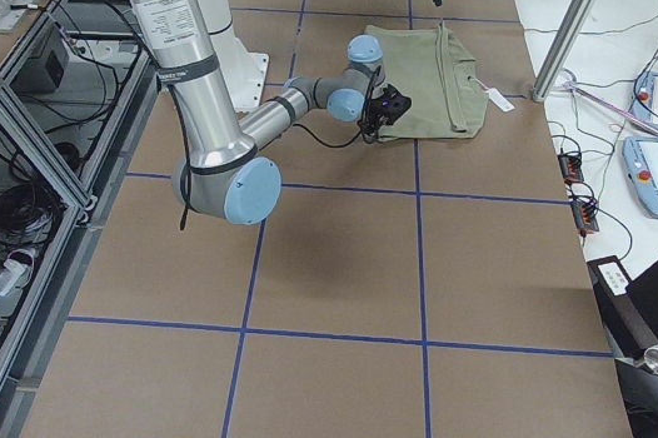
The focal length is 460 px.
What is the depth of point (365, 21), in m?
1.685
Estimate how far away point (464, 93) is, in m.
1.456
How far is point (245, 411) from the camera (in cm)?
92.8
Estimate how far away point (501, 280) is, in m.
1.092
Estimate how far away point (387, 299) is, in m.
1.063
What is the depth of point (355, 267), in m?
1.112
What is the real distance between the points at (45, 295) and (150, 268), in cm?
111.9
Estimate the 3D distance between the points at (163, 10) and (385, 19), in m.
1.219
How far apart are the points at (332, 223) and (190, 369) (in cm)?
47.1
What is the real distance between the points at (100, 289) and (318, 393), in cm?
55.7
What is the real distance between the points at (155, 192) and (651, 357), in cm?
127.8
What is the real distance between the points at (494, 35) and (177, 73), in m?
1.314
